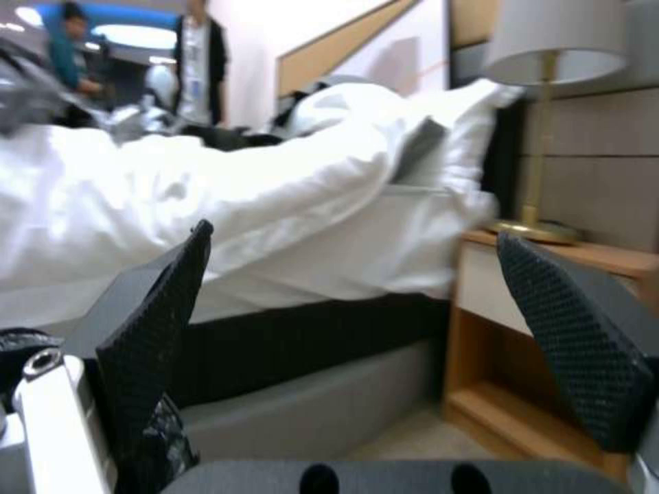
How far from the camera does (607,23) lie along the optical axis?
68.6 cm

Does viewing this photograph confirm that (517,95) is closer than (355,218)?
No

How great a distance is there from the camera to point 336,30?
165.7 cm

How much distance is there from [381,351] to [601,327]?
791 mm

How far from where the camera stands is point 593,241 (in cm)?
91.1

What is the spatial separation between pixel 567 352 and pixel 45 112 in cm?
61.0

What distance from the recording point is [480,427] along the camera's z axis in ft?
2.864

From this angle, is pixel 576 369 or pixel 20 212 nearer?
pixel 576 369

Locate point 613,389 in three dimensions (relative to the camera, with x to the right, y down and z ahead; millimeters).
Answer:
(64, 24, 75)

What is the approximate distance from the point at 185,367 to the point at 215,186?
23.6 cm

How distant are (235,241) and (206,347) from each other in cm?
15.2

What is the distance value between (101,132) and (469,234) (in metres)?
0.806

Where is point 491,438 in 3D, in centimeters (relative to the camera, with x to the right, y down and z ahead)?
(41.0, 36.7, 85.2)

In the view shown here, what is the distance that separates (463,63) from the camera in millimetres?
1136

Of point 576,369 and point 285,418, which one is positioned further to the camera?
point 285,418

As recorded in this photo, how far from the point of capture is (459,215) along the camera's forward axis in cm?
92.6

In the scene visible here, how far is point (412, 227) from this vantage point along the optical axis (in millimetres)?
837

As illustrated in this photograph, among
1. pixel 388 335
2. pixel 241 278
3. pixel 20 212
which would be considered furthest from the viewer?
pixel 388 335

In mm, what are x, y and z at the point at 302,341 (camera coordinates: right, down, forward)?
(-57, 145, 689)

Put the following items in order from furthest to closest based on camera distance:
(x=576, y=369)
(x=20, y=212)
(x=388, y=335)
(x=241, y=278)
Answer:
(x=388, y=335) → (x=241, y=278) → (x=20, y=212) → (x=576, y=369)

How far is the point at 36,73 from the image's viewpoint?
0.458m

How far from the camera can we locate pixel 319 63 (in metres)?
1.775

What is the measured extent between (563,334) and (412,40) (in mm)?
1353
